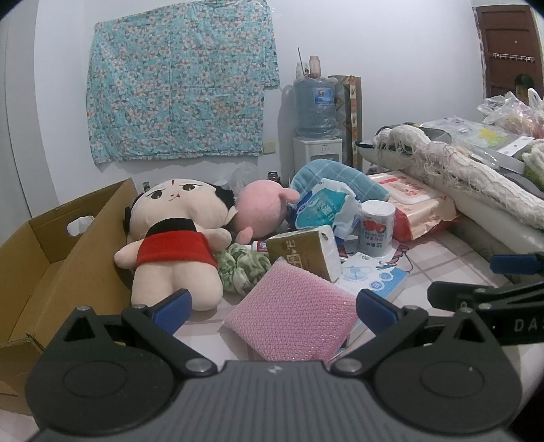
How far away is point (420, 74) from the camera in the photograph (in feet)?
4.94

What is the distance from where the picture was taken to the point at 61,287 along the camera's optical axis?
0.14 metres

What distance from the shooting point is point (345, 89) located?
4.524 feet

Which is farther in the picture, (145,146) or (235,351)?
(145,146)

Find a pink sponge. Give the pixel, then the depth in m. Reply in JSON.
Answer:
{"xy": [292, 320], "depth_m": 0.196}

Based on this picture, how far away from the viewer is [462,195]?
1.017 feet

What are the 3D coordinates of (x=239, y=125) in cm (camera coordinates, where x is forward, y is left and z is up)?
(151.4, 22.5, 65.5)

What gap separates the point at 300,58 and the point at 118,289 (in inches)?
65.97

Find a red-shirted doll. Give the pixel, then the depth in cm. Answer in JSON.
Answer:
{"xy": [177, 238], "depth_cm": 26.2}

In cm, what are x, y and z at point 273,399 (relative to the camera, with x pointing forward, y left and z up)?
(4.6, 0.0, -3.7)

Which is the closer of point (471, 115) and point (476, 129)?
point (476, 129)

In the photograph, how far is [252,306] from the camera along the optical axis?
0.22 metres

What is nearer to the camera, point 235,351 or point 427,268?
point 235,351

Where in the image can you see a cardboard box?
[51, 258]

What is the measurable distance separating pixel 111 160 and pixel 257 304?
5.604 feet

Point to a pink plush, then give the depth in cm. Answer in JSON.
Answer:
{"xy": [264, 207], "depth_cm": 34.8}

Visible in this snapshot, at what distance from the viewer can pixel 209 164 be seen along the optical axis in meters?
1.60

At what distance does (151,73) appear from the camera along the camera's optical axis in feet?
4.04

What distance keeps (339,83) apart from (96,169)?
66.82 inches

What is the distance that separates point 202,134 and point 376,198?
55.28 inches

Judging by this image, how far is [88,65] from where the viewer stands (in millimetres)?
1066
